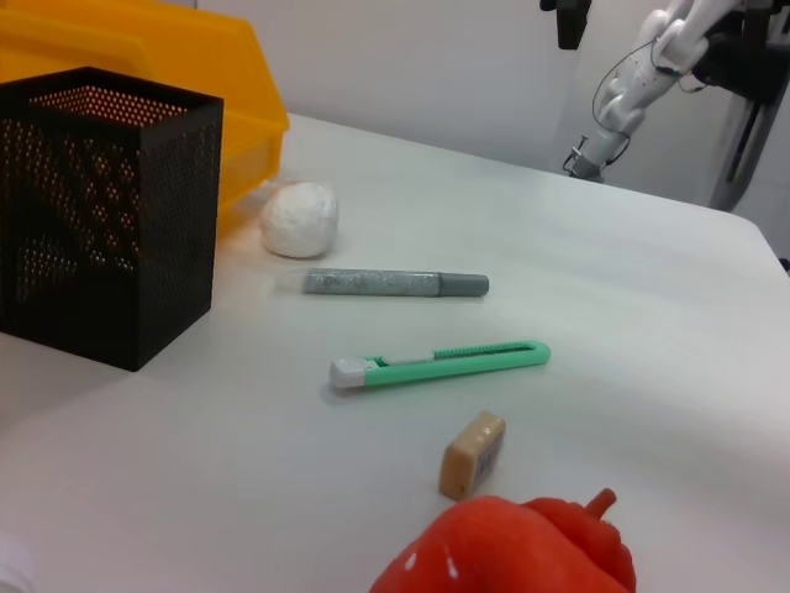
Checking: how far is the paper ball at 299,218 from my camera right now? 45.0 cm
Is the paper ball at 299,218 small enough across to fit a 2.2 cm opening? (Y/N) N
